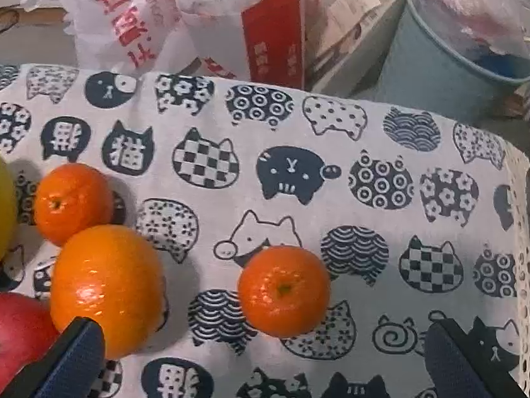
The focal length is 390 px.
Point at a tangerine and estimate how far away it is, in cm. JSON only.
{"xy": [283, 289], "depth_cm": 17.5}
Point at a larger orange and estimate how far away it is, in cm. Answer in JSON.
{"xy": [109, 274], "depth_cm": 15.6}
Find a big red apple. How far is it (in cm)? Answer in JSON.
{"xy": [4, 331], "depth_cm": 14.2}
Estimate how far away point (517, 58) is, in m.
0.439
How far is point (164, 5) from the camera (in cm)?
58.9
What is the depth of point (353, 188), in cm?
22.9
